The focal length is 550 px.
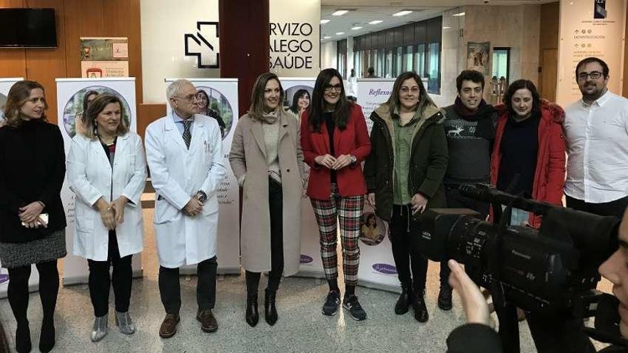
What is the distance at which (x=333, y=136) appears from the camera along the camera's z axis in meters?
3.43

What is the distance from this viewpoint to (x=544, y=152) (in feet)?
10.6

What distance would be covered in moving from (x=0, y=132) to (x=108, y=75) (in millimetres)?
5652

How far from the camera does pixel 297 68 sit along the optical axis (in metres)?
7.61

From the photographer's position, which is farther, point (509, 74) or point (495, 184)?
point (509, 74)

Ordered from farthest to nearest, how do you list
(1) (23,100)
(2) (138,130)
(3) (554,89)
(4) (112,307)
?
(3) (554,89)
(2) (138,130)
(4) (112,307)
(1) (23,100)

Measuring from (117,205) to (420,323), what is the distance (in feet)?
6.40

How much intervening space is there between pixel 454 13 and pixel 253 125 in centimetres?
1112

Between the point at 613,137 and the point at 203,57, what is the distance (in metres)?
6.14

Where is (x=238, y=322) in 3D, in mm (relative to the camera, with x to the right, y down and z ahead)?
(-472, 917, 3475)

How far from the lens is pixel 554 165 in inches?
128

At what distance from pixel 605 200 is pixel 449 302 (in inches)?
44.9

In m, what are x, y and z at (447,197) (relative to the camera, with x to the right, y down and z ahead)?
(0.84, 0.13, 3.47)

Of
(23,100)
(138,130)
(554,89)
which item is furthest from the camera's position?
(554,89)

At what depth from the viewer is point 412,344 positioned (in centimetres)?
318

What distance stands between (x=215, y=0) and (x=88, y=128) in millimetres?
5441

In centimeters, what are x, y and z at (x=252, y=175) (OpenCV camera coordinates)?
(-37, -1, 333)

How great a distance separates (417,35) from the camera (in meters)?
16.2

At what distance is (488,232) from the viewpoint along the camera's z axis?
121 centimetres

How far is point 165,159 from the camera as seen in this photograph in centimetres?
322

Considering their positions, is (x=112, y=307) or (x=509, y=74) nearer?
(x=112, y=307)

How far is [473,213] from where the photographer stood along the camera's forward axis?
1361 mm
